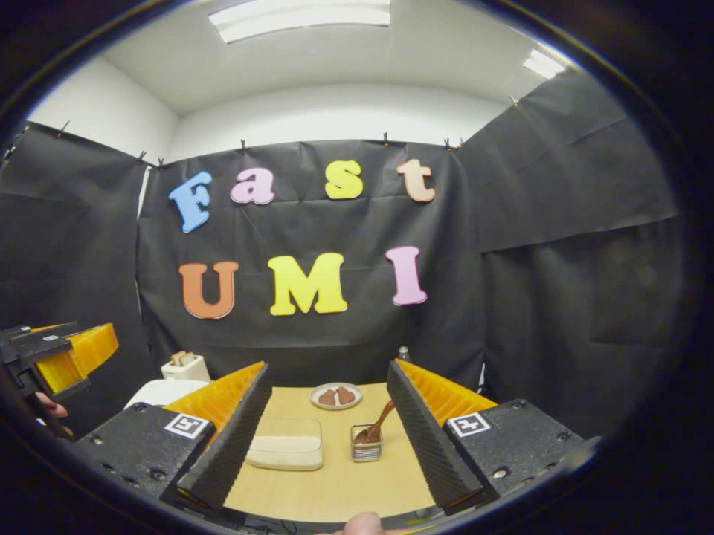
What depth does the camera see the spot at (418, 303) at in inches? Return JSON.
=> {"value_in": 45.0}
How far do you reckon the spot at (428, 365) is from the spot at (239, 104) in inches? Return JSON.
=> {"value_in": 109.4}
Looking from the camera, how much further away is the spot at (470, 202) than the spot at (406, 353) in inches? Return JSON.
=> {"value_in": 16.7}
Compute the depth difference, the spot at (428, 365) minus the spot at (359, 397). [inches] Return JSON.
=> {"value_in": 12.5}
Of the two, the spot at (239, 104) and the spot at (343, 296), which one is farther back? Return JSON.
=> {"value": "spot at (239, 104)"}
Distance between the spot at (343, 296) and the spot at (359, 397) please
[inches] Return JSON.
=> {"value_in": 20.5}
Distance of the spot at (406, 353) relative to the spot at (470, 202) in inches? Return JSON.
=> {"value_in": 40.2}
